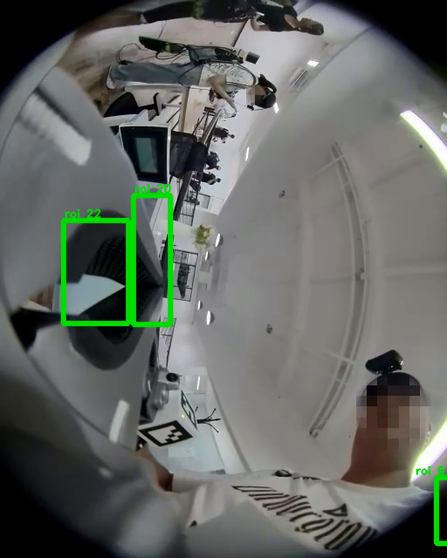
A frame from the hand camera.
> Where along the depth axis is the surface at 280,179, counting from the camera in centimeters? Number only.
276
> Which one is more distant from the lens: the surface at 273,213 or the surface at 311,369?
surface at 273,213
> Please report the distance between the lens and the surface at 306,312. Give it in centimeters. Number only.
244
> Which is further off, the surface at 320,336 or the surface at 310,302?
surface at 310,302
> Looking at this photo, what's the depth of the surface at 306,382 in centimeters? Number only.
199
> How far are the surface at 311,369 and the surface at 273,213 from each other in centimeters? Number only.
420
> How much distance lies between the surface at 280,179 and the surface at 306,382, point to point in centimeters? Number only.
473
